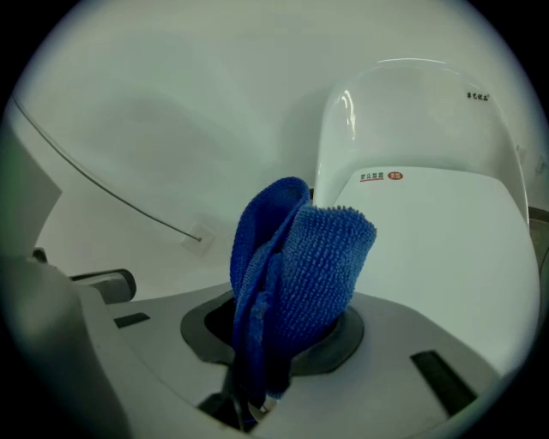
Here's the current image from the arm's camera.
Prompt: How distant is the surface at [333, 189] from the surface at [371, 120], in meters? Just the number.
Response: 0.138

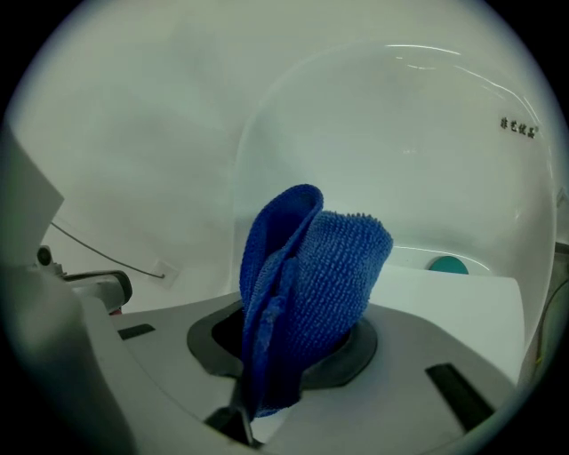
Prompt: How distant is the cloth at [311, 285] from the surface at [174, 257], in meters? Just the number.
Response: 0.548

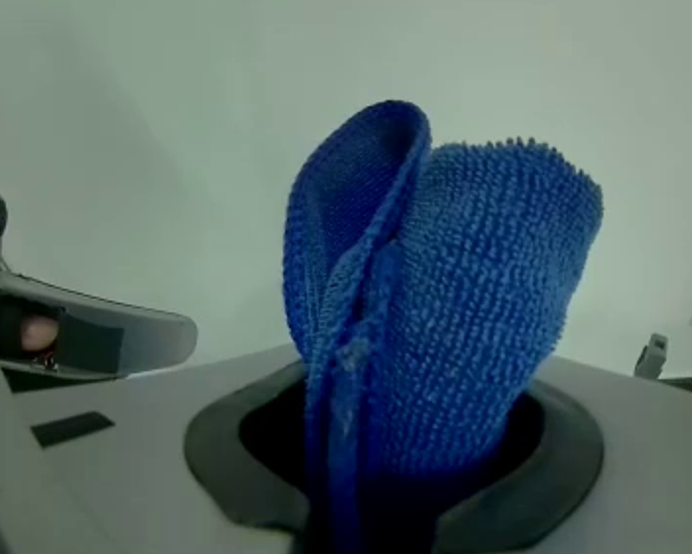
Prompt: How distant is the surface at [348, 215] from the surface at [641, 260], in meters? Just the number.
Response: 0.782

